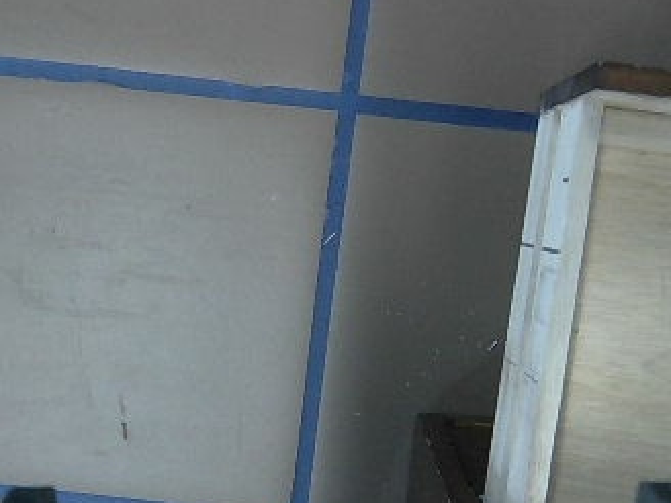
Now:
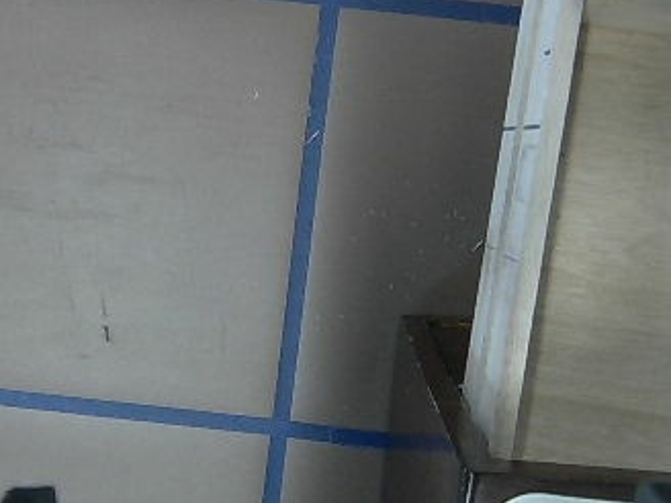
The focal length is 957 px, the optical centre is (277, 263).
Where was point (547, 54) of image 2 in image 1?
[565, 181]
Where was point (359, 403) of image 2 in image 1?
[375, 501]
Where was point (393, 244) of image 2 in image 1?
[409, 343]
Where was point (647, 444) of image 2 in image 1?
out of view
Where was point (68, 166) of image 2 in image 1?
[89, 266]
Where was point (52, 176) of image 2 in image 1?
[72, 276]
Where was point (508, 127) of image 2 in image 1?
[525, 244]
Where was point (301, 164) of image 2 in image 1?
[318, 265]
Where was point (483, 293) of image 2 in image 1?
[503, 406]
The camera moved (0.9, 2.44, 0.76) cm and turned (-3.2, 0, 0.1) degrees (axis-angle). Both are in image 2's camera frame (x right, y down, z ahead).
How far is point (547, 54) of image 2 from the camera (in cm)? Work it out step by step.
Match in image 1: (565, 181)
Lens distortion: small
Without the rotation = (565, 181) rotated by (3.2, 0, -0.1) degrees = (567, 126)
Disparity in y = 126 - 54 = 72 px
Pixels from centre = 126 - 263 = -137 px
Depth = (focal length * move down - pixels from centre * move ahead) / disparity = (957 * 2.44 - (-137) * 0.76) / 72 = (2335.08 - (-104.12)) / 72 = 2439.2 / 72 = 33.9 cm
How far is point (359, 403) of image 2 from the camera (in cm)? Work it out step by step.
Match in image 1: (375, 501)
Lens distortion: small
Without the rotation = (375, 501) rotated by (3.2, 0, -0.1) degrees = (374, 445)
Disparity in y = 445 - 403 = 42 px
Pixels from centre = 445 - 263 = 182 px
Depth = (focal length * move down - pixels from centre * move ahead) / disparity = (957 * 2.44 - 182 * 0.76) / 42 = (2335.08 - 138.32) / 42 = 2196.76 / 42 = 52.3 cm
